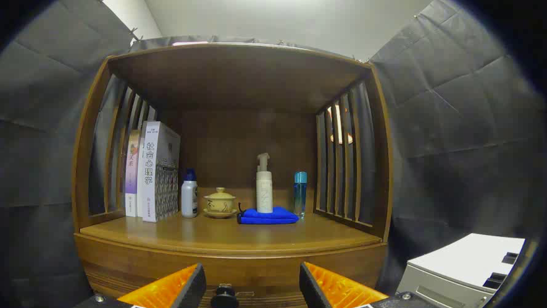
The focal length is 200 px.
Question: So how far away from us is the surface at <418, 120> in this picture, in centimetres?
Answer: ~88.4 centimetres

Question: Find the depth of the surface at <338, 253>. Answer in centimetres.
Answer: ~26.2 centimetres

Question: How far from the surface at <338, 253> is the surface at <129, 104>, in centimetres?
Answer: ~57.0 centimetres

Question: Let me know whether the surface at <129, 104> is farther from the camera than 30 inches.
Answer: no

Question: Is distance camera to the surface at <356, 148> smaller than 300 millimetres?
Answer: no

